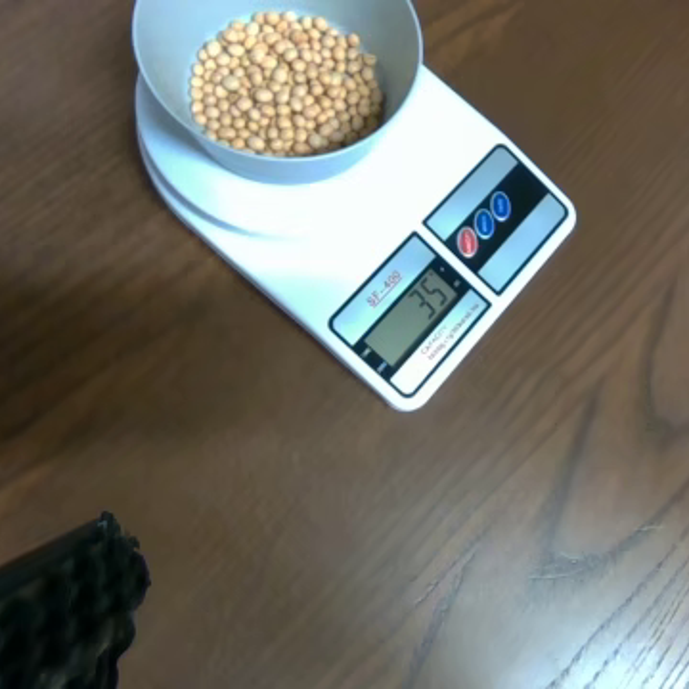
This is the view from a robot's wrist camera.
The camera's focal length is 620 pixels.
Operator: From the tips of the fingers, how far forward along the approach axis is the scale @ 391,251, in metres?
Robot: 0.231 m
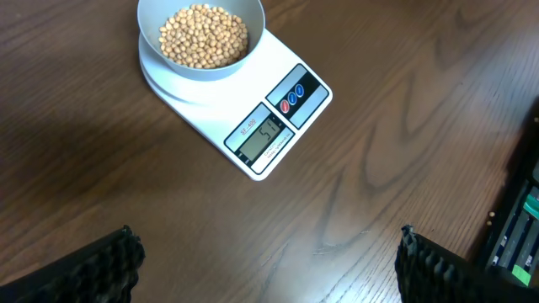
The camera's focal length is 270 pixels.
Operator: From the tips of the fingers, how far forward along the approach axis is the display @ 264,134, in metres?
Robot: 0.221 m
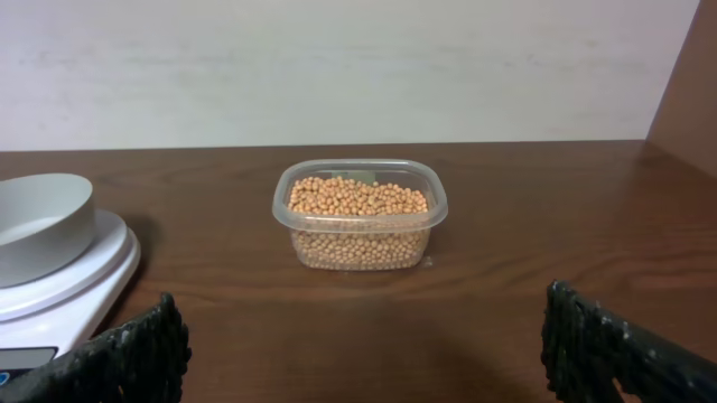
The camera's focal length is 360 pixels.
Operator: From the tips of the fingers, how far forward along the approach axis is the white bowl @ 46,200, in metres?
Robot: 0.239 m
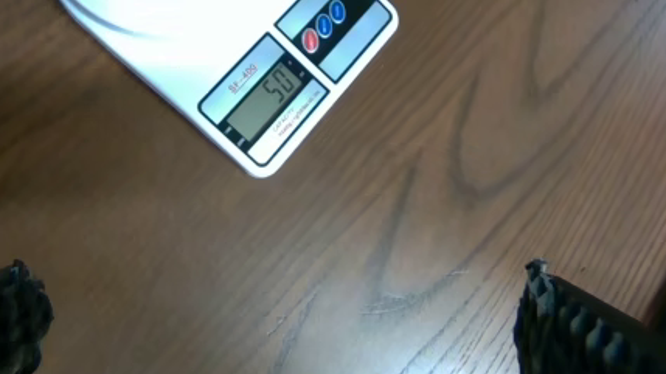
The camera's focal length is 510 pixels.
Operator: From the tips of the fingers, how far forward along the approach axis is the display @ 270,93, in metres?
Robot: 0.219 m
